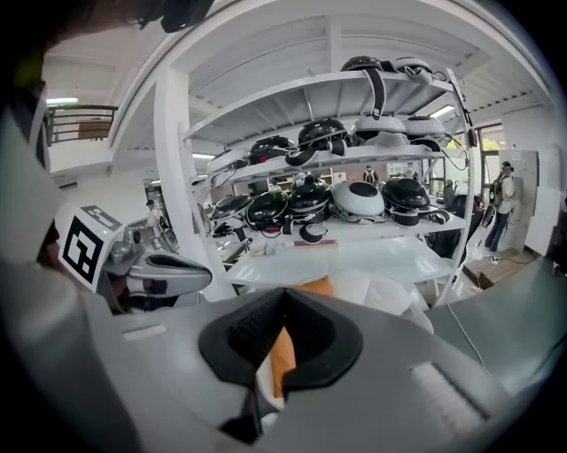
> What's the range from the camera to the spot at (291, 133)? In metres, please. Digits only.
1.066
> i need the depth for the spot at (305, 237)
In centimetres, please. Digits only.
68.3
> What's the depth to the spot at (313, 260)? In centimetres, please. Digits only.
112.9
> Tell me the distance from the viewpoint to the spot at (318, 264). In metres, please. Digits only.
1.066
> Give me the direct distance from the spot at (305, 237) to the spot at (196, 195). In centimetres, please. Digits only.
90.4
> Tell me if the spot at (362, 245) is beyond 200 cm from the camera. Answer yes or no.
no
